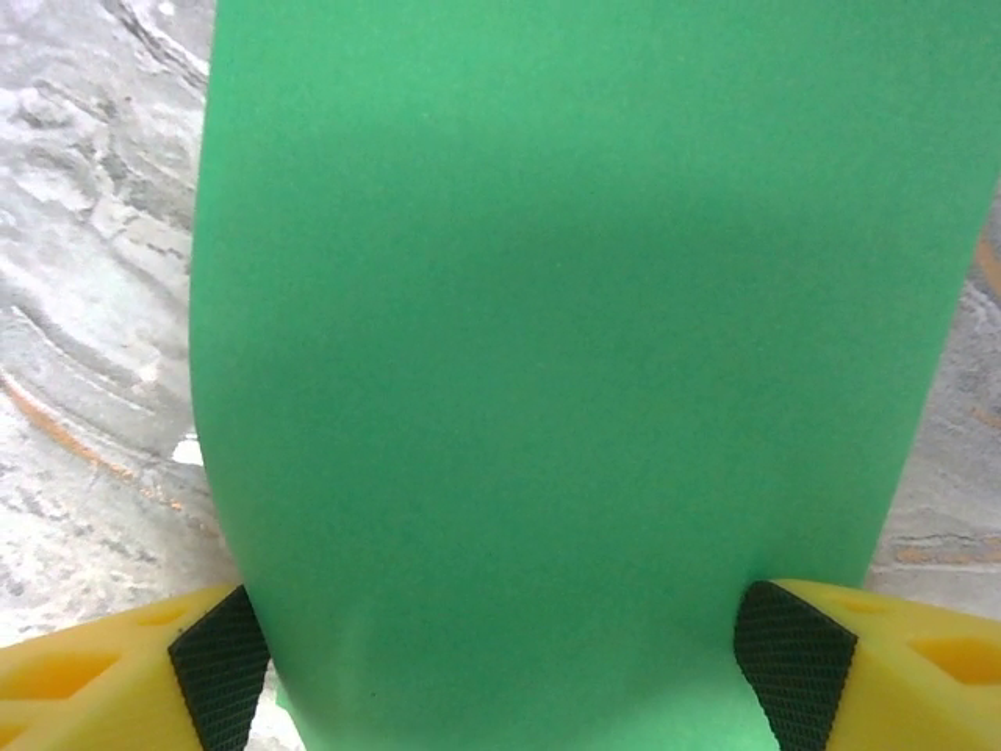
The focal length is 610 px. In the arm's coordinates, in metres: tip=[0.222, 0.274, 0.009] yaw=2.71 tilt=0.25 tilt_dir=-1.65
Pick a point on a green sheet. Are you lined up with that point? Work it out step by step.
Green sheet: pixel (574, 288)
Where the gripper would land: (509, 607)
Gap right in the image ~ 0.009 m
Gap up in the image ~ 0.048 m
Image right, in the arm's axes = (cos(yaw), sin(yaw)) = (cos(2.71), sin(2.71)) = (-0.908, 0.418)
Image up, in the arm's axes = (-sin(yaw), cos(yaw)) = (-0.418, -0.908)
Move = gap right * image right + gap up * image up = 0.009 * (-0.908, 0.418) + 0.048 * (-0.418, -0.908) = (-0.028, -0.040) m
New position = tip + move = (0.222, 0.274) + (-0.028, -0.040) = (0.194, 0.234) m
Distance to move = sqrt((-0.028)**2 + (-0.040)**2) = 0.049 m
Lined up (within 0.02 m)? 0.049 >= 0.02, so no
